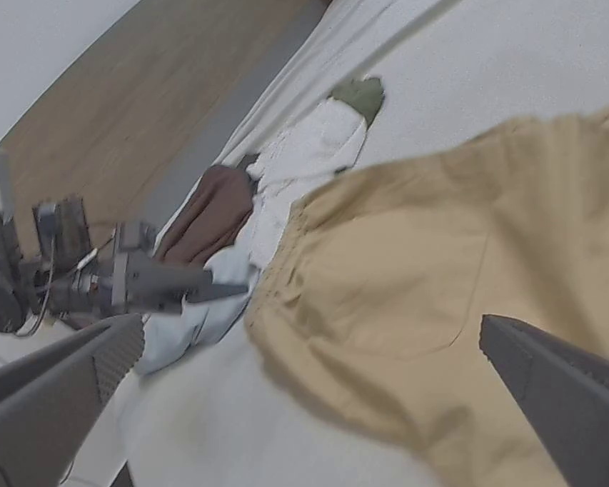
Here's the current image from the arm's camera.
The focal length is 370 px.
Of the spot at (194, 146) and the spot at (243, 206), the one farther from the camera is the spot at (194, 146).
In camera coordinates, the spot at (575, 110) has a depth of 0.237 m.
From the camera's viewpoint, the closer of the spot at (461, 122) and the spot at (239, 106) is the spot at (461, 122).
